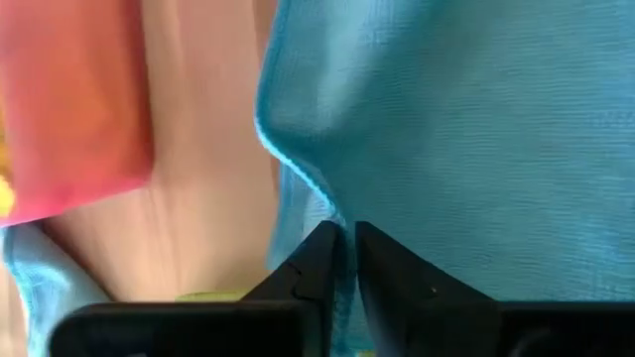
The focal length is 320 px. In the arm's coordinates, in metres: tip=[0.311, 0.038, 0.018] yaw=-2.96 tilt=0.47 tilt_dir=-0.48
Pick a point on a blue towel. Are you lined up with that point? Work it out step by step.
Blue towel: at (446, 105)
Going straight down, the gripper lands at: (366, 224)
Offset right in the picture ~ 0.030 m
Offset up in the picture ~ 0.045 m
Picture right, in the arm's axes = (cos(yaw), sin(yaw)) = (cos(-2.96), sin(-2.96)) = (-0.984, -0.181)
Picture up, in the arm's axes = (-sin(yaw), cos(yaw)) = (0.181, -0.984)
Move = offset right * picture right + offset up * picture up = 0.030 * (-0.984, -0.181) + 0.045 * (0.181, -0.984) = (-0.021, -0.050) m
Goal = tip + move = (0.311, 0.038) + (-0.021, -0.050) = (0.290, -0.012) m
Distance to move = sqrt((-0.021)**2 + (-0.050)**2) = 0.054 m
Lined up (within 0.02 m)? 0.054 >= 0.02, so no
